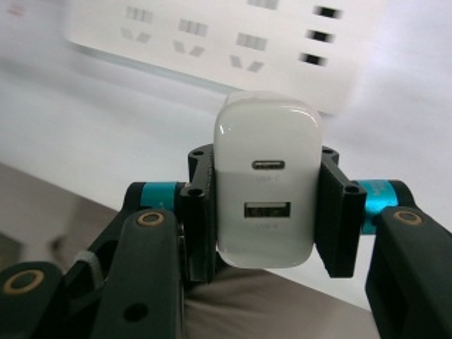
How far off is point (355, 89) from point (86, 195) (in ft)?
0.802

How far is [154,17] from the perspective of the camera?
0.695ft

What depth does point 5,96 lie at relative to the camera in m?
0.294

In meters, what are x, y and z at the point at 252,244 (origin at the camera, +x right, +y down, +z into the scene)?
(0.009, 0.026, 0.104)

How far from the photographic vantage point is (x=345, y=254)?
86 mm

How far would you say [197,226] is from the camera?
82 mm

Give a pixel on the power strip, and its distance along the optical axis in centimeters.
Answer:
(213,34), 20.2 centimeters

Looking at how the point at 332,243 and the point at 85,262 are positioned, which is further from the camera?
the point at 332,243

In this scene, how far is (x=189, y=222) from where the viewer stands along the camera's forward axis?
0.081 m

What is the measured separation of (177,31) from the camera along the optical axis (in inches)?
8.23

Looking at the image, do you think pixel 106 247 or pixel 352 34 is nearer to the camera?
pixel 106 247

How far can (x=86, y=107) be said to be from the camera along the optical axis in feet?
0.891

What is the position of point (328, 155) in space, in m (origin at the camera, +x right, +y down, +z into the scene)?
(0.037, -0.005, 0.111)

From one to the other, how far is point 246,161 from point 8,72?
29.9 cm

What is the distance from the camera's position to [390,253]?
0.065 metres

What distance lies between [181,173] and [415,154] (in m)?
0.174

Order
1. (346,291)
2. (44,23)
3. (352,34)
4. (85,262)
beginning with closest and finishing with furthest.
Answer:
(85,262) < (352,34) < (346,291) < (44,23)

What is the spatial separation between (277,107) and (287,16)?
0.126 meters

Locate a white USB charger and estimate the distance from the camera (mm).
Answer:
(267, 188), 96 mm
